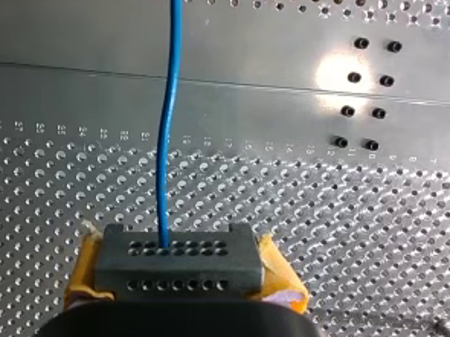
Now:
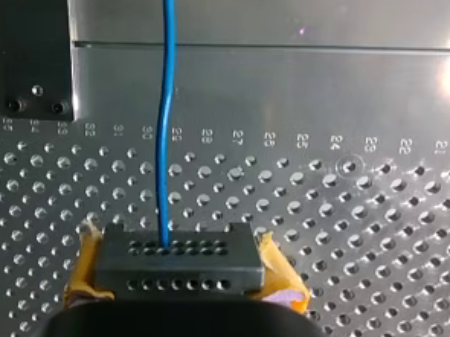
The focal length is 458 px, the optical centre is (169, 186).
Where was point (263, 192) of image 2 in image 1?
[39, 164]
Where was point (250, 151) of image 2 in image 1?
[29, 135]
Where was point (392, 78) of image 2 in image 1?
[113, 91]
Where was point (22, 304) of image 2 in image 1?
out of view
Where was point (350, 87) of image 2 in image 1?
[88, 95]
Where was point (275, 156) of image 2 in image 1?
[45, 139]
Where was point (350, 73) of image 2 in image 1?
[87, 86]
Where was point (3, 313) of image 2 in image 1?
out of view
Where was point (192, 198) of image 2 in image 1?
out of view
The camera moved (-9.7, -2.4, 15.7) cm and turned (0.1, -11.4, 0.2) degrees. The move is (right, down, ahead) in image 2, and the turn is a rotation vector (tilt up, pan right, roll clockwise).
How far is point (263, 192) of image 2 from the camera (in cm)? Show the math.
Match in image 1: (39, 164)
Lens distortion: small
Corrected for the turn = (39, 164) rotated by (-0.1, 11.4, -0.2) degrees = (133, 166)
Shift in x = 133 - 263 = -130 px
Pixels from centre = 133 - 169 = -36 px
Depth = (focal length * move right - pixels from centre * move ahead) / shift = (458 * (-9.7) - (-36) * 15.7) / (-130) = (-4442.6 - (-565.2)) / (-130) = -3877.4 / (-130) = 29.8 cm
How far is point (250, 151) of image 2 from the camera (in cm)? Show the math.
Match in image 1: (29, 135)
Lens distortion: small
Corrected for the turn = (29, 135) rotated by (-0.1, 11.4, -0.2) degrees = (124, 138)
Shift in x = 124 - 250 = -126 px
Pixels from centre = 124 - 169 = -45 px
Depth = (focal length * move right - pixels from centre * move ahead) / shift = (458 * (-9.7) - (-45) * 15.7) / (-126) = (-4442.6 - (-706.5)) / (-126) = -3736.1 / (-126) = 29.7 cm
